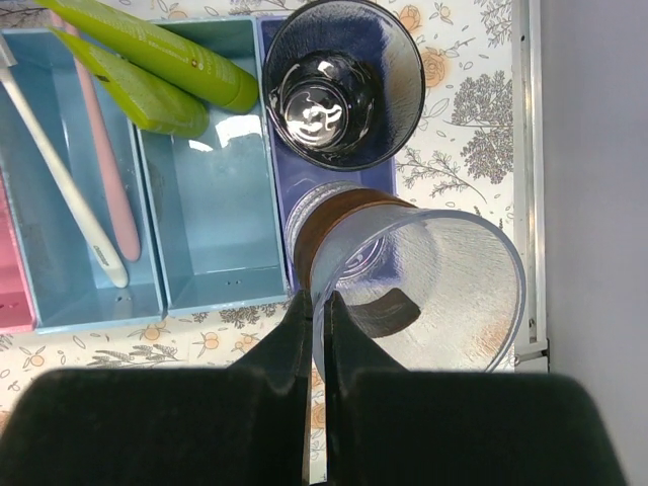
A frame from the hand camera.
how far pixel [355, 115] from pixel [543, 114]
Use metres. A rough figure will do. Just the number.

0.20

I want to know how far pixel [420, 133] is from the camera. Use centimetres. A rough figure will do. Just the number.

32

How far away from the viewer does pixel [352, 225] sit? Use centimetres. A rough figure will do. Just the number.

15

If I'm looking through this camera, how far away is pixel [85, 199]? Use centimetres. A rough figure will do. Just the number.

26

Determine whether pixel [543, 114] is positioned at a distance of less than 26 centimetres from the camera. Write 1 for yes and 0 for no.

0

